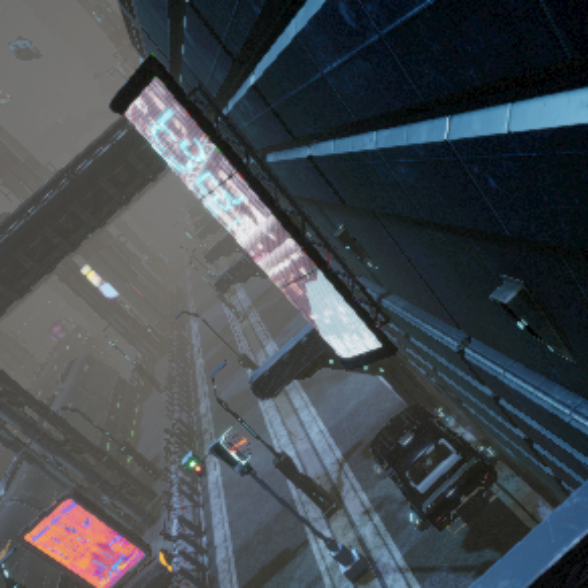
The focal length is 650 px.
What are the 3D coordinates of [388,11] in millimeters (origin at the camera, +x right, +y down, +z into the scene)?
(489, -1312, 3405)

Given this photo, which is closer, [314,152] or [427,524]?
[314,152]

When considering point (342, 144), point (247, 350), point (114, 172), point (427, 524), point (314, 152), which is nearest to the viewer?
point (342, 144)

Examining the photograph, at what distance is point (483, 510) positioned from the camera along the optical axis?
568 inches

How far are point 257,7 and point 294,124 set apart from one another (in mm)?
2012

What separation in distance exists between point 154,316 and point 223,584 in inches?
1897

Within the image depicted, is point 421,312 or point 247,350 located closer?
point 421,312

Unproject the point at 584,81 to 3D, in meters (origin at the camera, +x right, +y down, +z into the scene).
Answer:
(1.13, -0.81, 2.55)

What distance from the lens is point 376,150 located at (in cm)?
529

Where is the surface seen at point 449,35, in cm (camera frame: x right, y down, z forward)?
(70, -109, 300)

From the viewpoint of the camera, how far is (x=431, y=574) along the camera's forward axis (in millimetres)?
13918

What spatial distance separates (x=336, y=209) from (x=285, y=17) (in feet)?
15.8

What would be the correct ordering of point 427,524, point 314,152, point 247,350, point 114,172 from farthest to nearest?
point 247,350, point 114,172, point 427,524, point 314,152

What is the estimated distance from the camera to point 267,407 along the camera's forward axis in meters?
30.7

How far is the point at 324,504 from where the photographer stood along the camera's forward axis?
62.1 ft

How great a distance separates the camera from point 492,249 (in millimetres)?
5180

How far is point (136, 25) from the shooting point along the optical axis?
18.4m

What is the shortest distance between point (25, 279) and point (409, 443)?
1717 cm

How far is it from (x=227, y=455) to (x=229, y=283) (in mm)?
20814

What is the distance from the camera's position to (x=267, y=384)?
57.9ft

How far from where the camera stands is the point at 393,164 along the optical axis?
5.16 meters

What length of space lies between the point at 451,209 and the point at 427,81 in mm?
1254

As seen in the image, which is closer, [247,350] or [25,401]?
[25,401]
